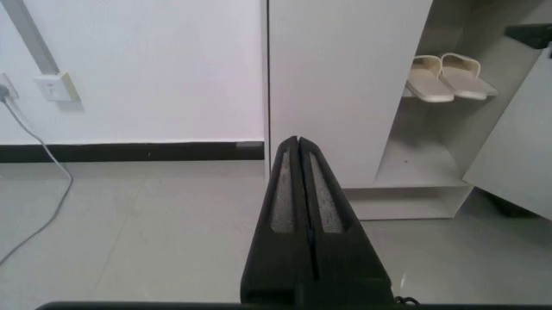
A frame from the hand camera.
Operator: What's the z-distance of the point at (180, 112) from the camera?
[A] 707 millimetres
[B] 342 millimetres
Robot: [A] 707 millimetres
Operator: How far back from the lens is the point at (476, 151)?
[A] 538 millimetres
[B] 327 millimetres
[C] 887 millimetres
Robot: [A] 538 millimetres
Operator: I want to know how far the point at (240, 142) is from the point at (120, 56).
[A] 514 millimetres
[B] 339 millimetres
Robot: [B] 339 millimetres
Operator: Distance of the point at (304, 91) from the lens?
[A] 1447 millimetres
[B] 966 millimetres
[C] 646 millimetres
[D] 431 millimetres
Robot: [D] 431 millimetres
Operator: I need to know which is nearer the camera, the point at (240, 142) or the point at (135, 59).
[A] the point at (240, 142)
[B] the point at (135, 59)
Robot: [B] the point at (135, 59)
